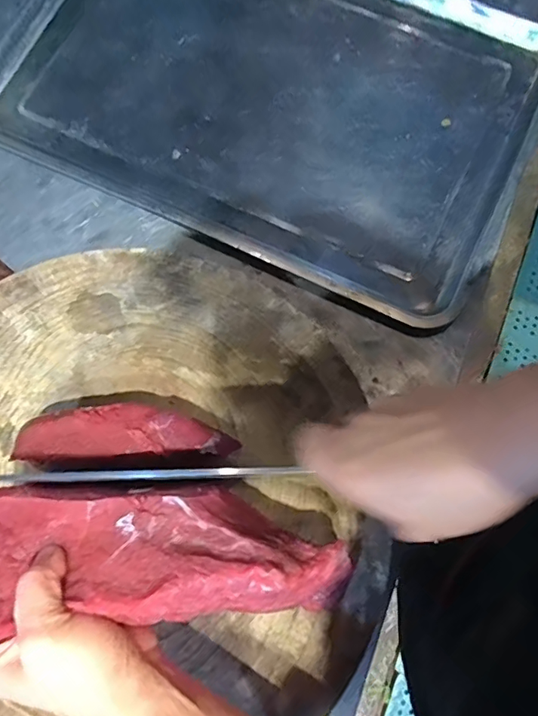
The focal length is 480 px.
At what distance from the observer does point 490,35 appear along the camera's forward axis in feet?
1.814

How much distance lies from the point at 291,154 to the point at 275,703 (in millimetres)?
509

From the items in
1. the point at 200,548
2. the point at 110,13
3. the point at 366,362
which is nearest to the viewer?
the point at 200,548

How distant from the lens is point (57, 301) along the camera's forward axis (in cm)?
40.5

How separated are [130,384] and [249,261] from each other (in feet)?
0.634

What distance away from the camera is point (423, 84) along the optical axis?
54.7 centimetres

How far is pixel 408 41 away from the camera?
56.5 centimetres

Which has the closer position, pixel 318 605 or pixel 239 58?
pixel 318 605

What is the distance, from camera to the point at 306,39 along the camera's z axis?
1.891 ft

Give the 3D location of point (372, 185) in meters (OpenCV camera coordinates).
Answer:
(0.114, -0.188, 0.529)

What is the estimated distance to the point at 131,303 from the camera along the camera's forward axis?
39.8 centimetres

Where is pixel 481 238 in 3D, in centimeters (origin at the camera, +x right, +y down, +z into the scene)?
(21.9, -12.2, 48.8)

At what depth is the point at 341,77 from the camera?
55.9 centimetres

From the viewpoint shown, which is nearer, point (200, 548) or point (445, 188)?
point (200, 548)

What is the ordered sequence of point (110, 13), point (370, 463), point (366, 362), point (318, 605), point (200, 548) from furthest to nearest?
1. point (110, 13)
2. point (366, 362)
3. point (318, 605)
4. point (200, 548)
5. point (370, 463)

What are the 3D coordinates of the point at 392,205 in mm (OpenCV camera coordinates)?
(135, -164, 522)

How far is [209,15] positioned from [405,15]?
9.05 inches

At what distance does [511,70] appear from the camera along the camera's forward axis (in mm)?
540

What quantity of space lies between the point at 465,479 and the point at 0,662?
0.826 ft

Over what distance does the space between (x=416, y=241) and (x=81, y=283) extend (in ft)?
1.075

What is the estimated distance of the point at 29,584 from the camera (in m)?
0.256

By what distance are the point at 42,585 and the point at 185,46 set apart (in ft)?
1.902

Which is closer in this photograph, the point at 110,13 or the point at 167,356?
the point at 167,356
